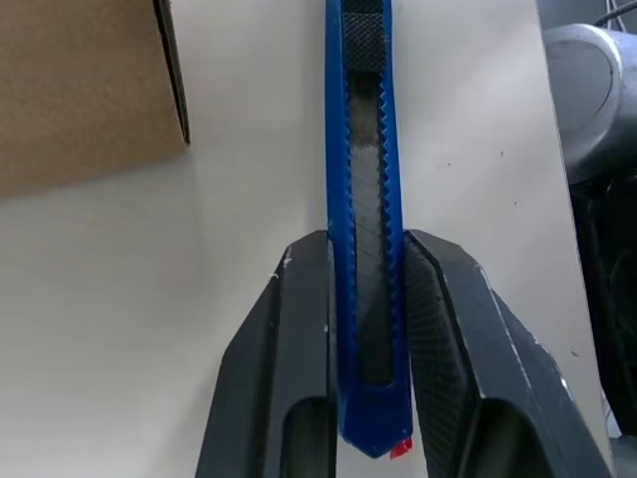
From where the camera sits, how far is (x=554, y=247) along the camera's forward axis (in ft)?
0.38

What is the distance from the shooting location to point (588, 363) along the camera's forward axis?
10.8 centimetres

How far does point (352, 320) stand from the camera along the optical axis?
9.0 centimetres

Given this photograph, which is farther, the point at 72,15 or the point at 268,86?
the point at 268,86

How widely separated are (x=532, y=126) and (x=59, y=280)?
0.369 ft

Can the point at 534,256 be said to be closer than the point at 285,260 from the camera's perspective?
No

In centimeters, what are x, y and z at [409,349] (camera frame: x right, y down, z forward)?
(1.6, 2.0, 9.0)

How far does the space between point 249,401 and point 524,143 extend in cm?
9.4

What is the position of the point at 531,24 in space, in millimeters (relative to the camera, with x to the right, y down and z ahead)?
(58, -58, 130)

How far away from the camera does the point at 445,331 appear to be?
2.65 inches

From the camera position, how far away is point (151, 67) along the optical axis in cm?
7.2

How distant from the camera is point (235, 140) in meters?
0.11

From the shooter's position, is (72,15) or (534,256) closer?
(72,15)

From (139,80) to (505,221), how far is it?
83mm

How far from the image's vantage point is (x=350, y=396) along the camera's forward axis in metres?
0.09

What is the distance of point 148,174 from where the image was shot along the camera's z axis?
0.340 feet
